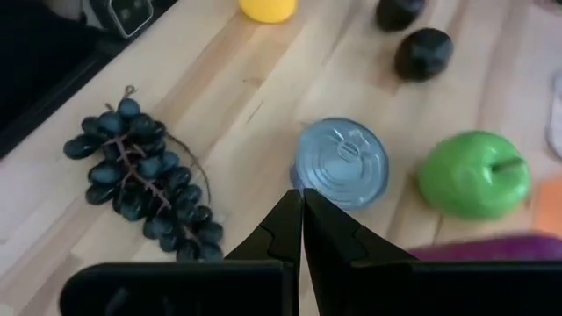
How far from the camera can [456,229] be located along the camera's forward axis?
276 mm

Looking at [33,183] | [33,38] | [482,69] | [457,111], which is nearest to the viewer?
[33,183]

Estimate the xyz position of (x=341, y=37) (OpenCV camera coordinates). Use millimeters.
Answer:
(75, -145, 348)

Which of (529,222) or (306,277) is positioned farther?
(529,222)

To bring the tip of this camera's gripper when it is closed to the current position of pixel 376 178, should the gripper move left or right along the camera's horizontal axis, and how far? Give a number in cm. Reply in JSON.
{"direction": "right", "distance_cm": 7.4}

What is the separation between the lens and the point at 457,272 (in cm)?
3.4

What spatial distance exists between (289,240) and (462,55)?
1.355 feet

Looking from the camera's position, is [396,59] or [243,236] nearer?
[243,236]

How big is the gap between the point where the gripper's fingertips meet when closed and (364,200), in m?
0.149

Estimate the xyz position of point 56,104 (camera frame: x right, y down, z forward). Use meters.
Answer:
(-0.208, -0.048, 0.263)

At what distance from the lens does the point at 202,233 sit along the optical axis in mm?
220

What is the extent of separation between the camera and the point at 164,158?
0.764ft

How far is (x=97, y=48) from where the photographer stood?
28.9cm

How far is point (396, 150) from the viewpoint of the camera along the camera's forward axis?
0.299 meters

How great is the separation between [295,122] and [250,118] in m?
0.046

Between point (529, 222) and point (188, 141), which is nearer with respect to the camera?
point (188, 141)

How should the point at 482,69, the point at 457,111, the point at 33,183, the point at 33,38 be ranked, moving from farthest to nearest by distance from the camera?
the point at 482,69
the point at 457,111
the point at 33,38
the point at 33,183

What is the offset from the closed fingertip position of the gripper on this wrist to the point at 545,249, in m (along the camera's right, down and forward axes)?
(0.112, 0.025, 0.021)

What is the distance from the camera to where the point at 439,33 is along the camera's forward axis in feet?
0.991

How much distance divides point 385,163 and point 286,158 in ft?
0.297

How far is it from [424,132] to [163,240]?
282mm

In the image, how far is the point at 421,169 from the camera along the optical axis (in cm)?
26.7

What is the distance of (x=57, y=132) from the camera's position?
10.02 inches

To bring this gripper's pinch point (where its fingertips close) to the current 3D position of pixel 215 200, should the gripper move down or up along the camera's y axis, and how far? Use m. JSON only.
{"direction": "down", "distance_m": 0.021}

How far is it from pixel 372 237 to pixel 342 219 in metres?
0.011

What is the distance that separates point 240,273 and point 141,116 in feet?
0.742

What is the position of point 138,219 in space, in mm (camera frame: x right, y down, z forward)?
(-106, 48, 213)
